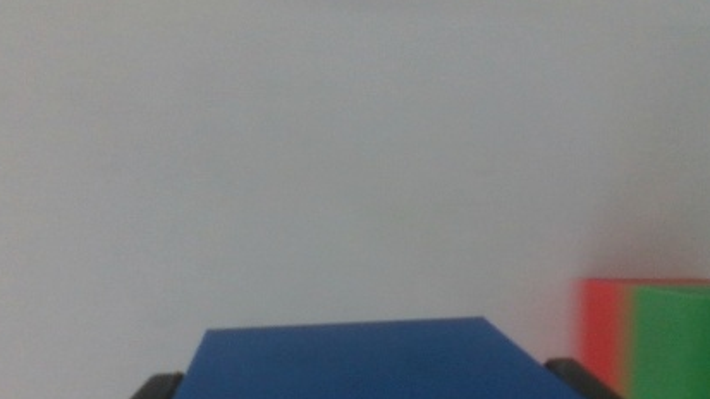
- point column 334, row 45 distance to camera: 30.6 cm
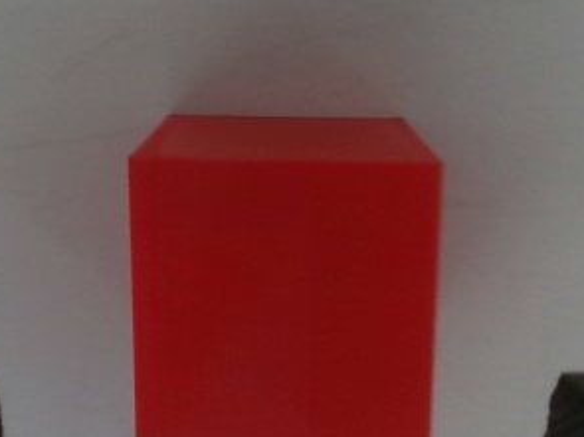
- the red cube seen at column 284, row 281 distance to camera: 13.3 cm
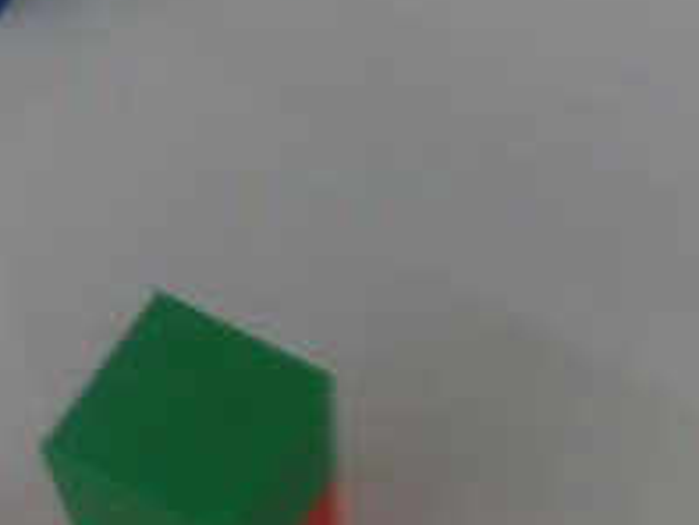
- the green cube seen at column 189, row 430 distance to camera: 35.8 cm
